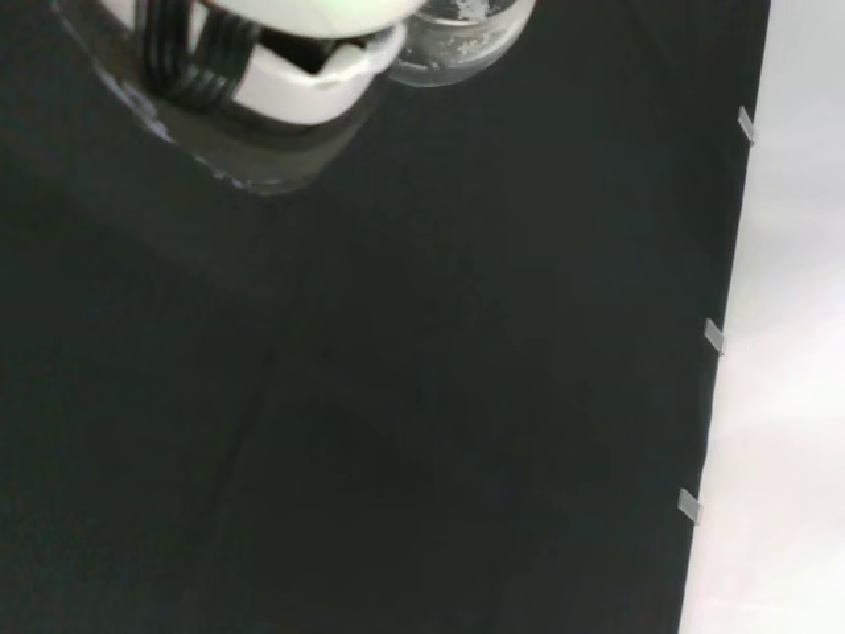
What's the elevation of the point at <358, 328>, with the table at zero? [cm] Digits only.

0.0

